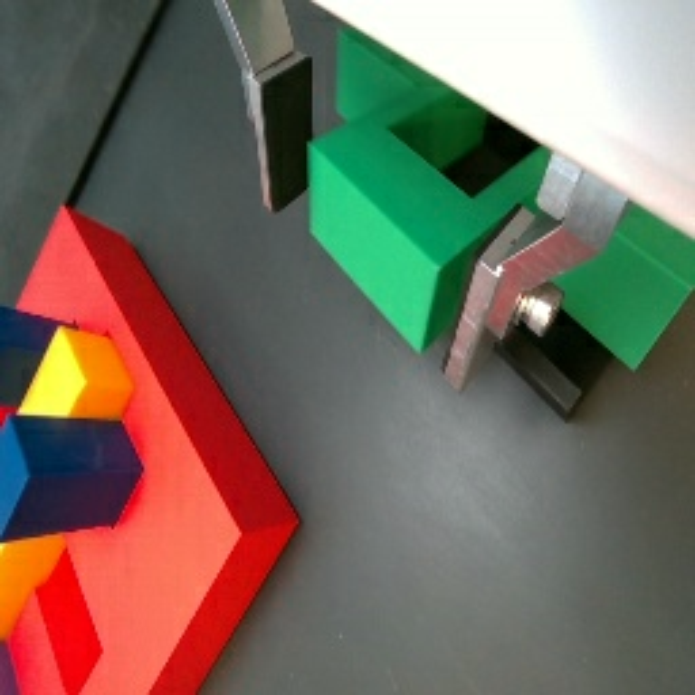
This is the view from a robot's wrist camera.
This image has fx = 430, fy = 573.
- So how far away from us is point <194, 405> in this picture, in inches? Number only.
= 9.4
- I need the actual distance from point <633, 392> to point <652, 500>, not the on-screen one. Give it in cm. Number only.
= 3.3
